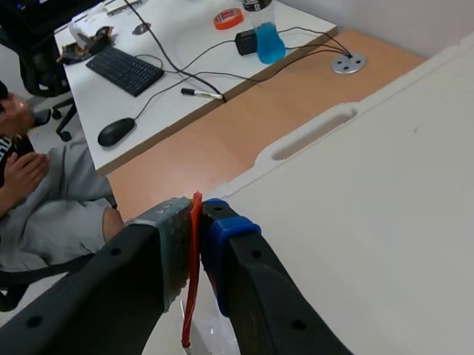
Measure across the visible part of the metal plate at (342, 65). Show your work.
Physical span ~ 7.1 cm
Edges: (332, 63), (365, 63)
Span in the image = 365 - 332 = 33 px
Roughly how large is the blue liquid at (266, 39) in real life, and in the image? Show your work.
Physical span ~ 8.8 cm
Edges: (260, 26), (276, 61)
Span in the image = sqrt((276 - 260)**2 + (61 - 26)**2) = 38 px
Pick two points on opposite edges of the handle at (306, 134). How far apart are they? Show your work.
Physical span ~ 12.9 cm
Edges: (256, 165), (356, 104)
Span in the image = sqrt((356 - 256)**2 + (165 - 104)**2) = 117 px
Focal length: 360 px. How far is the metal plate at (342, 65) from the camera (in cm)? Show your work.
Distance from the camera = focal length * physical span / span in the image = 360 * 7.1 / 33 = 77.5 cm
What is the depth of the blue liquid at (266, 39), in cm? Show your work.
Distance from the camera = focal length * physical span / span in the image = 360 * 8.8 / 38 = 83.4 cm
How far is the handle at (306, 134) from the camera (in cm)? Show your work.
Distance from the camera = focal length * physical span / span in the image = 360 * 12.9 / 117 = 39.7 cm
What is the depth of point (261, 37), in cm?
85.3
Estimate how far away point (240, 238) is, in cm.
9.9
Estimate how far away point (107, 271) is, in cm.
8.0
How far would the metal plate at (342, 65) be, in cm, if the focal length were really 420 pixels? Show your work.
Distance from the camera = focal length * physical span / span in the image = 420 * 7.1 / 33 = 90.4 cm
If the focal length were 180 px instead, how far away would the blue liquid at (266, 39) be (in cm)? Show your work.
Distance from the camera = focal length * physical span / span in the image = 180 * 8.8 / 38 = 41.7 cm
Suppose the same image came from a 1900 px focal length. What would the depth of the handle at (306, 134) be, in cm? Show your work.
Distance from the camera = focal length * physical span / span in the image = 1900 * 12.9 / 117 = 209.5 cm
